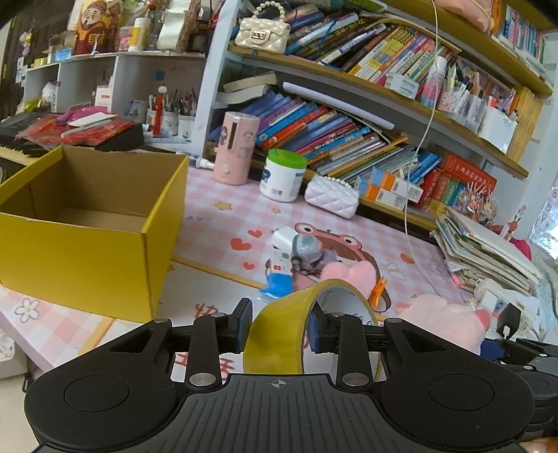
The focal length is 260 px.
How far is pixel 144,113 from me, looking through this camera in m? Round it. Leave out the unit.
0.84

Distance of the yellow tape roll at pixel 279,331 relative to pixel 259,25 in m? Round it. Leave out the unit.
0.69

Give the depth of pixel 196,348 relative to the camera. Give it in m. Round it. Leave out the unit.
0.07

which is nearer, pixel 435,254 or the yellow tape roll at pixel 279,331
yellow tape roll at pixel 279,331

How far back from the lens is pixel 342,146 in m? Round it. Leave out the unit.
0.68

